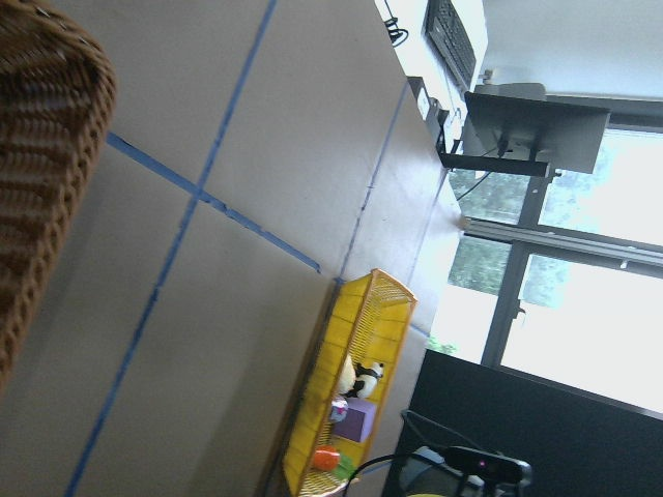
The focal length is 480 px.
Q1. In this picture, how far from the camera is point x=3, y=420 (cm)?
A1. I'd say 34.0 cm.

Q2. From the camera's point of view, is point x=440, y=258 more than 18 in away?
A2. yep

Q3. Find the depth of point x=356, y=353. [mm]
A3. It's 823 mm away.

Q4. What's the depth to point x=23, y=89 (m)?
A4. 0.306 m.

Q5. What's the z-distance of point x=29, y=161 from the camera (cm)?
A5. 31.0 cm or so.

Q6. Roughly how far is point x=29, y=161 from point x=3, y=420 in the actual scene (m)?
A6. I'd say 0.185 m.

